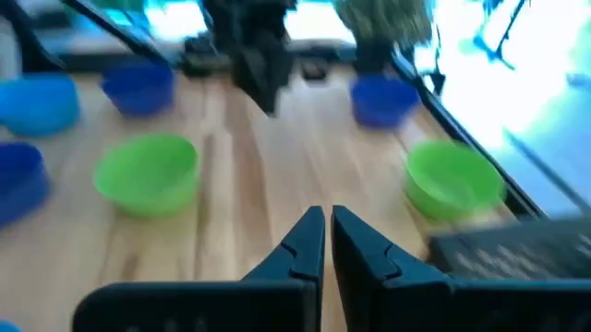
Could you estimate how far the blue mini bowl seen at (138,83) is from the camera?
54.4 cm or so.
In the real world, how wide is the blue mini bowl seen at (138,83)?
11.1 cm, roughly.
